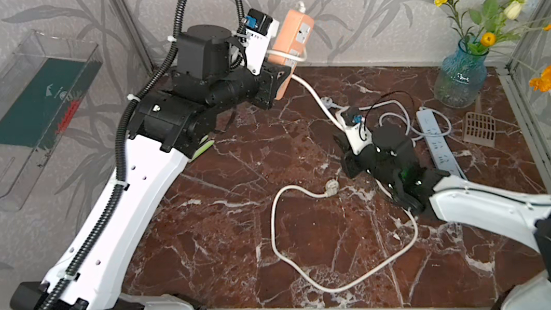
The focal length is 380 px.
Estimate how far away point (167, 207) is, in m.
0.929
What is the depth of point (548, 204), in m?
0.492
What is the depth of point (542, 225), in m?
0.465
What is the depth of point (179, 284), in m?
0.821
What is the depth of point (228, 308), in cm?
79.3
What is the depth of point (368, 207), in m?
0.928
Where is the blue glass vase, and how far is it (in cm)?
(460, 79), 104.8 cm
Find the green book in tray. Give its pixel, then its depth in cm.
(39, 116), 68.1 cm
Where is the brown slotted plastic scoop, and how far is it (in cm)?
(479, 127), 105.1 cm
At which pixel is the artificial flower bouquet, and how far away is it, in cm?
(481, 30), 102.3 cm
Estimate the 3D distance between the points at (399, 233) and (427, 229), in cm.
6.8
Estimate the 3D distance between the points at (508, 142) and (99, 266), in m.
1.005
